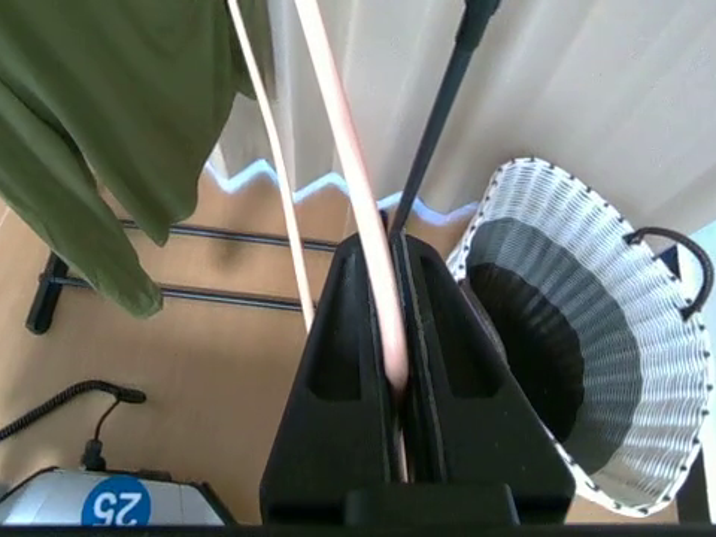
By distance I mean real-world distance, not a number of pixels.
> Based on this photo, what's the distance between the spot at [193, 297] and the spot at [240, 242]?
165 mm
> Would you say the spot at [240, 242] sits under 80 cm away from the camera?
no
